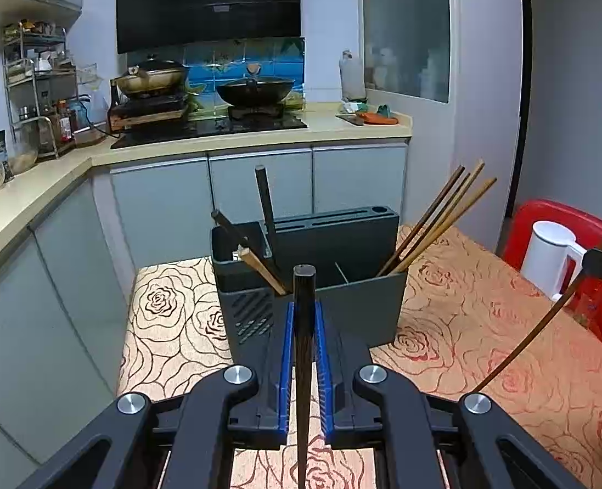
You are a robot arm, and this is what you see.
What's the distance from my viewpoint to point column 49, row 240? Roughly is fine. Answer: 73 centimetres
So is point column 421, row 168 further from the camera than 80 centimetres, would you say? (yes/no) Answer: yes
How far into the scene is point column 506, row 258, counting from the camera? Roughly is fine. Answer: 99 centimetres
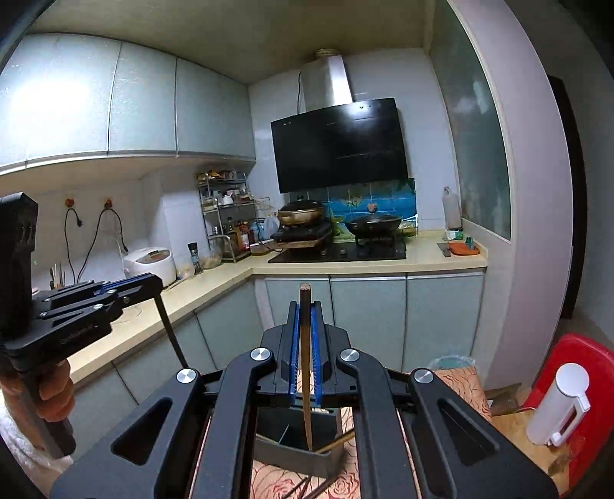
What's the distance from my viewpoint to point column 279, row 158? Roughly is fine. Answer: 152 centimetres
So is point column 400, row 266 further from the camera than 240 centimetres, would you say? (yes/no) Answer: no
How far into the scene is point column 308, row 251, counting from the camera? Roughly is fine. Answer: 143 centimetres
